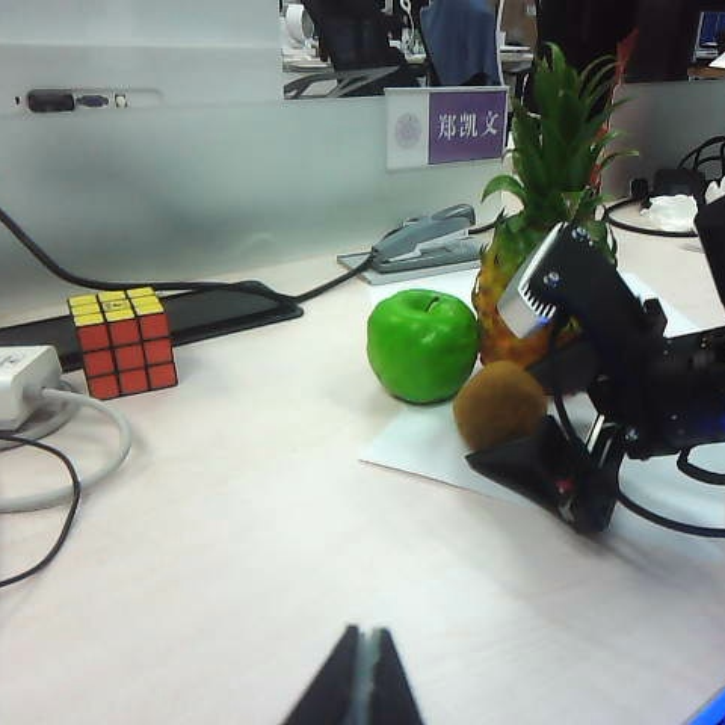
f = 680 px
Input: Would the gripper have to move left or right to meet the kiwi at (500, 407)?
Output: right
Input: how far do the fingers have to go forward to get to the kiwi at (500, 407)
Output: approx. 0.28 meters
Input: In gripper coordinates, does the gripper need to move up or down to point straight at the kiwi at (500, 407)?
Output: down
